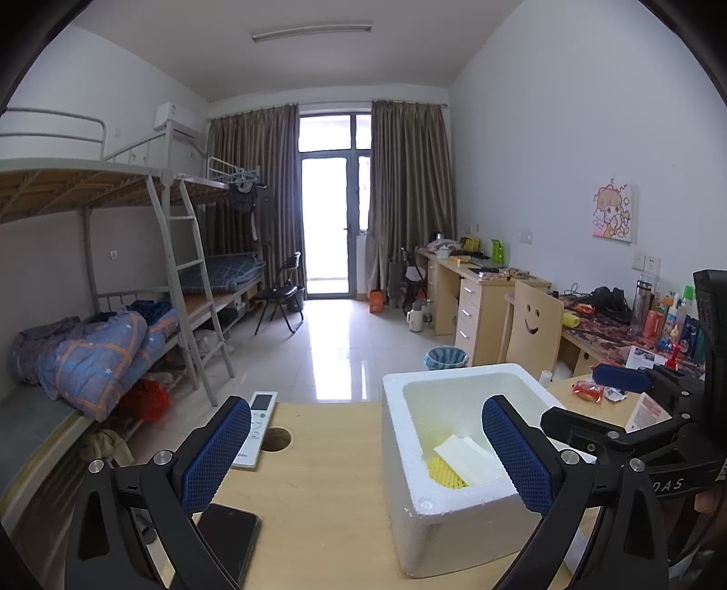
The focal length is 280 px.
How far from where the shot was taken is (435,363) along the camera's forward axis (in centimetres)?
161.2

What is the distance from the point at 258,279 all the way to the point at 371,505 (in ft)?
10.754

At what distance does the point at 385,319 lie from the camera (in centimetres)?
309.1

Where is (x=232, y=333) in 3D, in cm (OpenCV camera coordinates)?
(-137.8, 17.8, 266.7)

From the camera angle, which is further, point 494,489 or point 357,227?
point 357,227

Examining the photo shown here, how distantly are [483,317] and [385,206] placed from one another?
7.279ft

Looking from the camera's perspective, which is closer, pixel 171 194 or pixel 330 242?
pixel 171 194

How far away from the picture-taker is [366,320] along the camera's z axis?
305.8 centimetres

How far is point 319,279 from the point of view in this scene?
149.30 inches

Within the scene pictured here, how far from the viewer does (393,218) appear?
131.95 inches

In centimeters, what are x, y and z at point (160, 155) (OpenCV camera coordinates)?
(-220.2, -172.0, 201.6)

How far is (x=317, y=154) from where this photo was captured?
10.592 ft

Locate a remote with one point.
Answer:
(256, 427)

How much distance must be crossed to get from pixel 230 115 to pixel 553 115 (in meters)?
3.798

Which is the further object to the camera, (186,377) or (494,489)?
(186,377)

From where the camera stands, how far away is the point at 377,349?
7.815 feet

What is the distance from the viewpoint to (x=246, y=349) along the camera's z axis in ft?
7.627

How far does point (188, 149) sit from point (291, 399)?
3301mm
